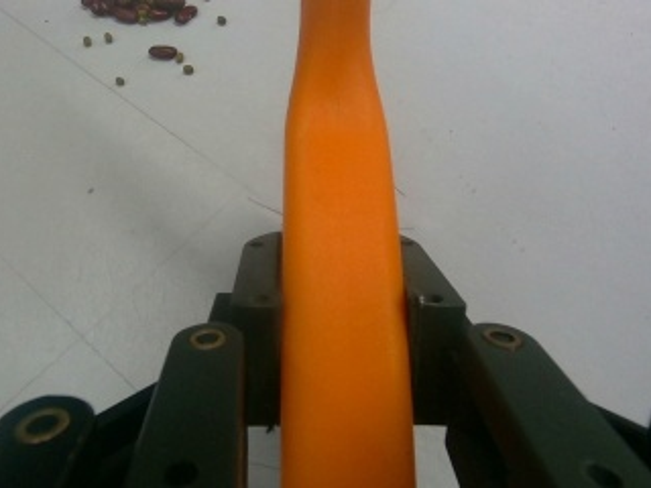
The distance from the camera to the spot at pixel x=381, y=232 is 8.9 centimetres.
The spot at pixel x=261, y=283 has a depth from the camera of 8.6 centimetres.
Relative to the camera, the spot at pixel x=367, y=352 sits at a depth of 7.9 centimetres.
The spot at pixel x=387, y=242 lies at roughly 8.9 centimetres from the camera.
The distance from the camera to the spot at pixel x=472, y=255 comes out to 20.0 centimetres.
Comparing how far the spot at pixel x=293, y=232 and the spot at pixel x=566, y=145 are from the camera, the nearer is the spot at pixel x=293, y=232.
